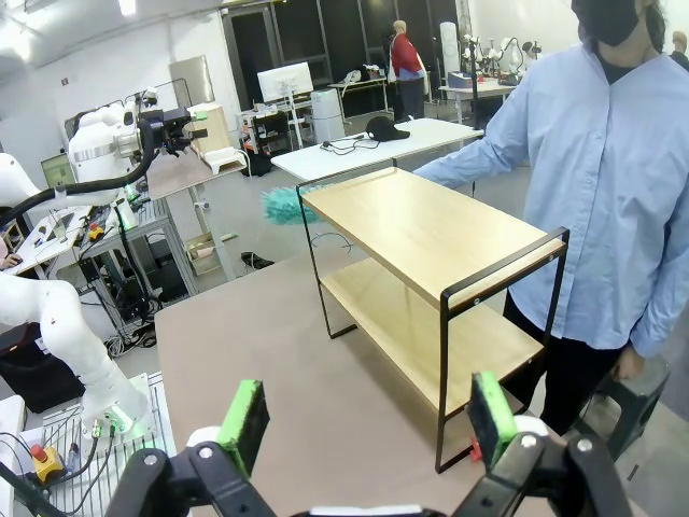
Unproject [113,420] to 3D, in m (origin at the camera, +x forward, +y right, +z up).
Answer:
(0.859, -0.570, -0.392)

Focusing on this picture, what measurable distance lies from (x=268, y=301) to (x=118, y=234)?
1707 millimetres

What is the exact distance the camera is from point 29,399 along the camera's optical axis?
79.55 inches

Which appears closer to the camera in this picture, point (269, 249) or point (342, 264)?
point (342, 264)

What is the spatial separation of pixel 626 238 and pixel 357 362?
55.4 cm

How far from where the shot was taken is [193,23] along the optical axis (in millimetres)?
4665

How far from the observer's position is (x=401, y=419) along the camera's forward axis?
2.092 feet

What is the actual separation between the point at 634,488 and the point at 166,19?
6.651 meters

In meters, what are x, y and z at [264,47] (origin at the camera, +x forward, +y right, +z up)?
(5.186, -1.031, 3.316)

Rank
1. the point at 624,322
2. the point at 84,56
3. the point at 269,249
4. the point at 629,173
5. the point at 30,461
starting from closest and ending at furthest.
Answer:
the point at 629,173, the point at 624,322, the point at 30,461, the point at 269,249, the point at 84,56

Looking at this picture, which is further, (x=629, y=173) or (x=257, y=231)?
(x=257, y=231)

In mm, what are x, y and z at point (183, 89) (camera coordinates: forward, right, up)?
(5073, -2193, 2634)

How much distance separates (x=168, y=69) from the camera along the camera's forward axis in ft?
15.942

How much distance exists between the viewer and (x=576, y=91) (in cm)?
51.0

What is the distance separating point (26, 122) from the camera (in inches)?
167.65

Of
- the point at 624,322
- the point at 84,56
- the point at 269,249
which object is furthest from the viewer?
the point at 84,56

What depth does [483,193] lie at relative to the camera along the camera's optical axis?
317.4 centimetres

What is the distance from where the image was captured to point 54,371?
201.1 cm

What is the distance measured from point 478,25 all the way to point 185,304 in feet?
17.651

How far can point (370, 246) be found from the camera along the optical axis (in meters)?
0.505

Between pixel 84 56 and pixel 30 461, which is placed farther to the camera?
pixel 84 56

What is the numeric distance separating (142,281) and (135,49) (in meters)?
4.087

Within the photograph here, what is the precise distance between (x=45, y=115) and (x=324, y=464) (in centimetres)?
623.1
